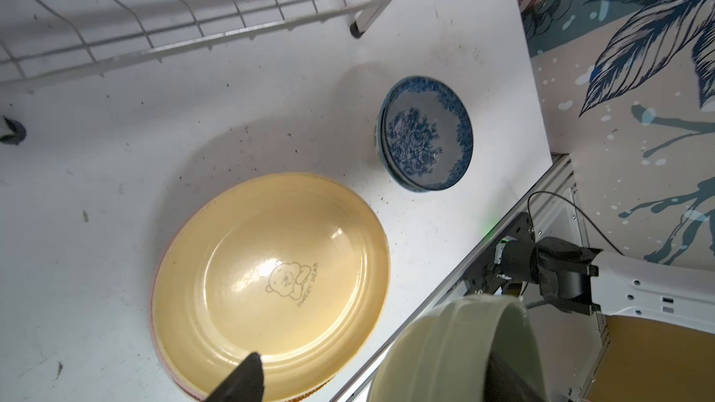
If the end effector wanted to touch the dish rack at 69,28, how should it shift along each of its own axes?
218 millimetres left, then 112 millimetres up, then 173 millimetres forward
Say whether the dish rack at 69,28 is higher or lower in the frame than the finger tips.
Higher
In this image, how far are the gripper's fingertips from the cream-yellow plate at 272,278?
Approximately 178 millimetres
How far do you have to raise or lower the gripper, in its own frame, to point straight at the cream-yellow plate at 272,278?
76 millimetres down
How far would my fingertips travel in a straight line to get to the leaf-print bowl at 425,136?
Approximately 294 millimetres
